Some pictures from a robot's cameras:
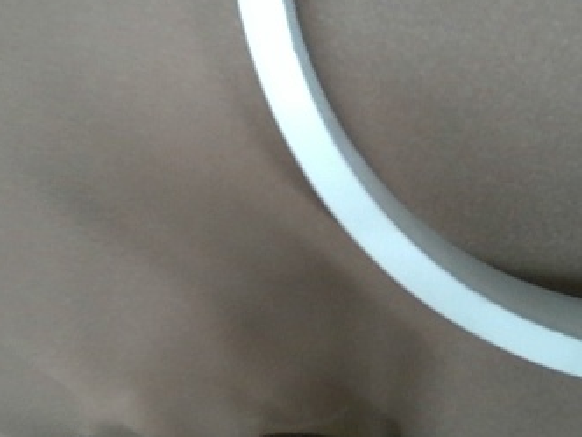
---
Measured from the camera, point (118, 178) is fourteen centimetres away.
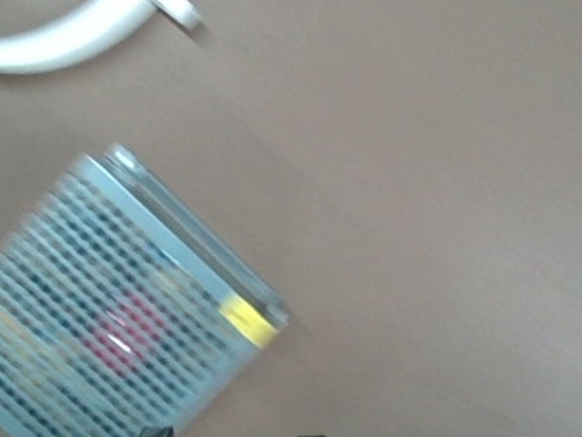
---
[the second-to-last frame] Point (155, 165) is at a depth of fourteen centimetres.
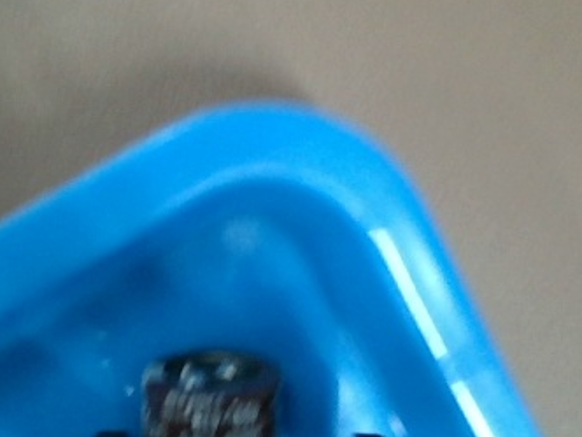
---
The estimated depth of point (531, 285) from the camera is seventeen centimetres.
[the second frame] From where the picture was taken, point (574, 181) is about thirty-one centimetres away.
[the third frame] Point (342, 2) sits fifteen centimetres from the camera.
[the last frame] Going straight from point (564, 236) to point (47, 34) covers thirteen centimetres.
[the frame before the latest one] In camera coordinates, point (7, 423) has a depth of twenty-nine centimetres.
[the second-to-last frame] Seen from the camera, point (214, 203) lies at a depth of thirty-one centimetres.
